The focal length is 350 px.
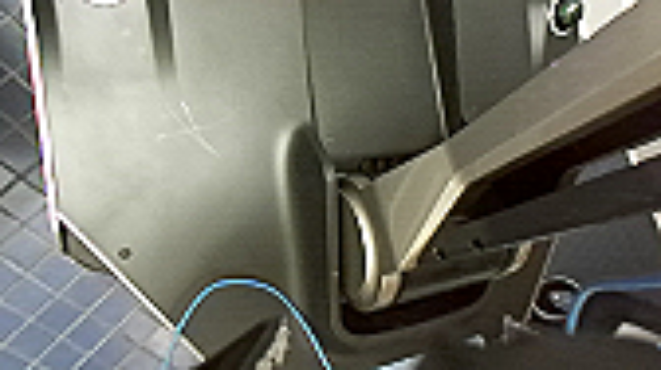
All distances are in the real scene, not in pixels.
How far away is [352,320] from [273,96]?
0.24 m

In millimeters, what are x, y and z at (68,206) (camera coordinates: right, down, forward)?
(-204, 9, 279)

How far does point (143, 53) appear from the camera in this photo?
0.960ft

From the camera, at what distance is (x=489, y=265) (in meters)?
0.34

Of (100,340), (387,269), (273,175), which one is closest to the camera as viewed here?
(387,269)

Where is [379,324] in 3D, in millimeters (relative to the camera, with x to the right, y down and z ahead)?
(57, 138, 374)

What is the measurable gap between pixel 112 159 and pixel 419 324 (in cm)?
33.7

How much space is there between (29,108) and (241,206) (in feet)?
1.35

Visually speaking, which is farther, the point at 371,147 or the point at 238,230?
the point at 371,147

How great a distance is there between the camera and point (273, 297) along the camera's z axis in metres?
0.34

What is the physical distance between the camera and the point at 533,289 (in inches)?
18.83

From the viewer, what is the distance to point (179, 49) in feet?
1.00

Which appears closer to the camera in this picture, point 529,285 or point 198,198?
point 198,198

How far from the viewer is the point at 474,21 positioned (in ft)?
1.37

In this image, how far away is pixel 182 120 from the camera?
307mm

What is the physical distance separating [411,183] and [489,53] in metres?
0.28

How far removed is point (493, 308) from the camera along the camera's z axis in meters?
0.45

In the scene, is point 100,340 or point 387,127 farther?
point 100,340

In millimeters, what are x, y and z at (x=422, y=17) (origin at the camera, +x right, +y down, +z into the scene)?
(122, -222, 440)

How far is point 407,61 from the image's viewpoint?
0.43 meters

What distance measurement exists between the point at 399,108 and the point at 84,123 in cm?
31.5

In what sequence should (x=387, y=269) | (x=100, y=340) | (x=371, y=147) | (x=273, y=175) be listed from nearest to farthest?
(x=387, y=269)
(x=273, y=175)
(x=371, y=147)
(x=100, y=340)

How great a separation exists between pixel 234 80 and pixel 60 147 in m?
0.15
